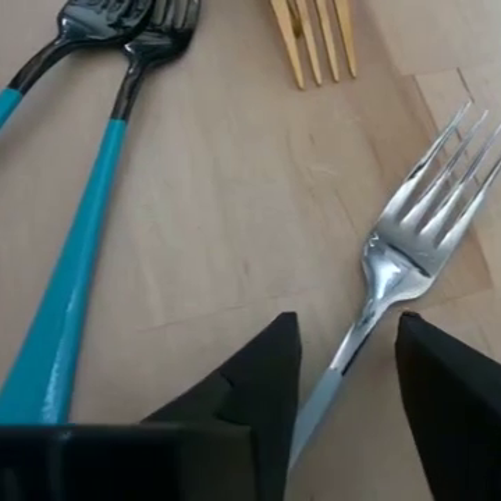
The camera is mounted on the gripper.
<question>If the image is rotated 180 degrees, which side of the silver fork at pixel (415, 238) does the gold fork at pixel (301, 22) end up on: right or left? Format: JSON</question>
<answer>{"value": "right"}</answer>
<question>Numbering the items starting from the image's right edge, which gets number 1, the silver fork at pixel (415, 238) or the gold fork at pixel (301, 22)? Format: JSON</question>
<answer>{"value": "the silver fork"}</answer>
